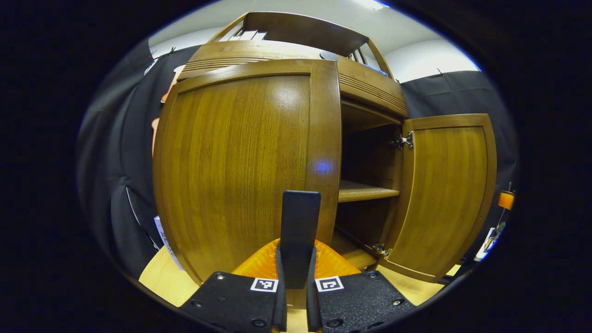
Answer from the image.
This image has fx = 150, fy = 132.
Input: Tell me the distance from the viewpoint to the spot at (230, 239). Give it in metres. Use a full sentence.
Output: The range from the camera to the spot at (230, 239) is 0.163 m.
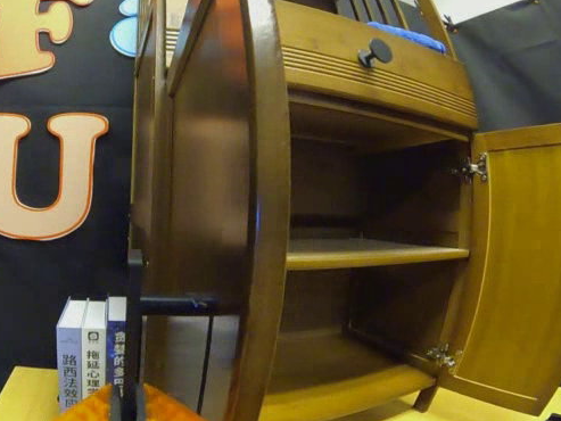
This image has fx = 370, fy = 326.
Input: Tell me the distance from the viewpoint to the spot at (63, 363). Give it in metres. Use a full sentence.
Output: The range from the camera to the spot at (63, 363) is 0.398 m.
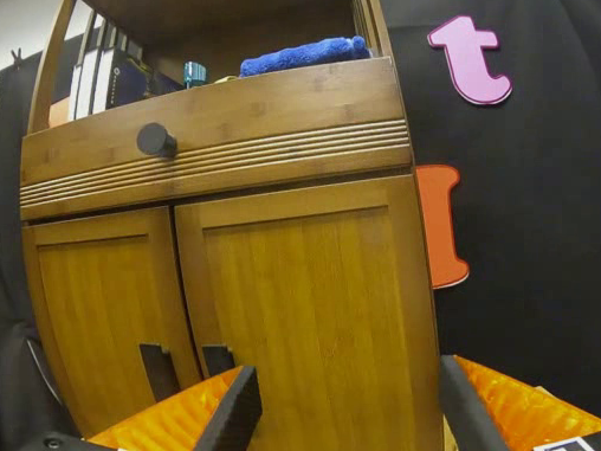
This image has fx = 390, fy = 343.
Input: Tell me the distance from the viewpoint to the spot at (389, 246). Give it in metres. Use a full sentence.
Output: The range from the camera to the spot at (389, 246) is 0.408 m.
